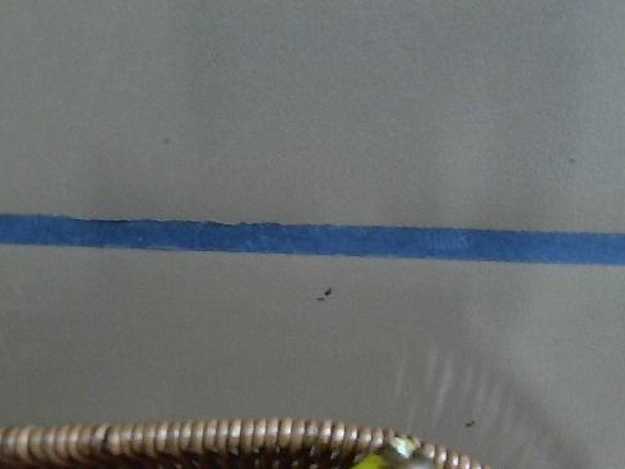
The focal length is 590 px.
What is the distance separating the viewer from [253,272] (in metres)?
0.187

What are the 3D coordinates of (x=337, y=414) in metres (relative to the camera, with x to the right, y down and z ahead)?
(0.008, 0.060, 0.193)

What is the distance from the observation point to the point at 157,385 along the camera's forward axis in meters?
0.192

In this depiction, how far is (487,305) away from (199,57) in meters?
0.117

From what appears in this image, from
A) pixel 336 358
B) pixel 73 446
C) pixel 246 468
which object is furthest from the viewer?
pixel 336 358

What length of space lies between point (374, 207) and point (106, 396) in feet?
0.355

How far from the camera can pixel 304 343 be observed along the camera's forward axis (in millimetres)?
190

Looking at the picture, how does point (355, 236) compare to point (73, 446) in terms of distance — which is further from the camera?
point (355, 236)

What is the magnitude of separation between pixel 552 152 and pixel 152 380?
5.74 inches

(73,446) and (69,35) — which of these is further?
(69,35)

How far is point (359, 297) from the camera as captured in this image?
0.616ft

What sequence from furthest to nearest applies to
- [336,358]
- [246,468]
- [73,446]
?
[336,358] → [246,468] → [73,446]

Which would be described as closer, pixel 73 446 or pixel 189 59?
pixel 73 446

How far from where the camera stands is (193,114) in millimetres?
181

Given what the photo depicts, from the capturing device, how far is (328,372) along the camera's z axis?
0.627 feet

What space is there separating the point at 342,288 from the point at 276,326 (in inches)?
0.98

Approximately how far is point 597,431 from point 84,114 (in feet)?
0.633

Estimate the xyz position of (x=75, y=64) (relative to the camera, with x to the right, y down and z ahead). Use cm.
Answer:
(-7.1, -5.1, 17.9)

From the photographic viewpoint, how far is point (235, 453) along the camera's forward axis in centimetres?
16.2

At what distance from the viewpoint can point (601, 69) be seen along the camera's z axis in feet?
0.583

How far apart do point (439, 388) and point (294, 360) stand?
0.159ft

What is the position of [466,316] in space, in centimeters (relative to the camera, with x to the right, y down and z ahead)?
(4.9, 2.6, 18.8)

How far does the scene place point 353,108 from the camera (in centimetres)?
18.0
